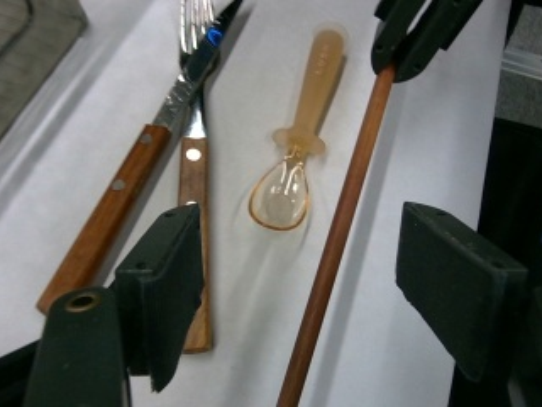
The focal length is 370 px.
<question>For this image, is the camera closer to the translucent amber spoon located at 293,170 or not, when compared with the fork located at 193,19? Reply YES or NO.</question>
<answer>YES</answer>
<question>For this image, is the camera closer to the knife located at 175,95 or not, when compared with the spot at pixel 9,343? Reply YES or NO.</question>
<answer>NO</answer>
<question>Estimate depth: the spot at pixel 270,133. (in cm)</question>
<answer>about 19.8 cm</answer>
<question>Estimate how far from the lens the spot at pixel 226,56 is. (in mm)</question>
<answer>about 218 mm</answer>
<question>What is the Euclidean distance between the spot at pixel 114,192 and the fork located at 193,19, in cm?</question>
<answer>about 12.5 cm</answer>
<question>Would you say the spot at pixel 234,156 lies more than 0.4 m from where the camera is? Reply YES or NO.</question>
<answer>NO</answer>
